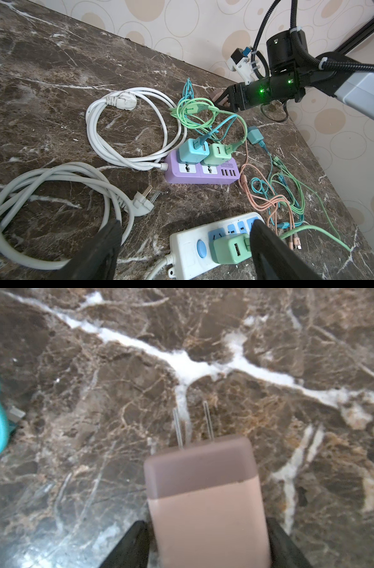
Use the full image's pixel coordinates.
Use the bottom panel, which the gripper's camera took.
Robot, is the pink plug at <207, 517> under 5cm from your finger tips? yes
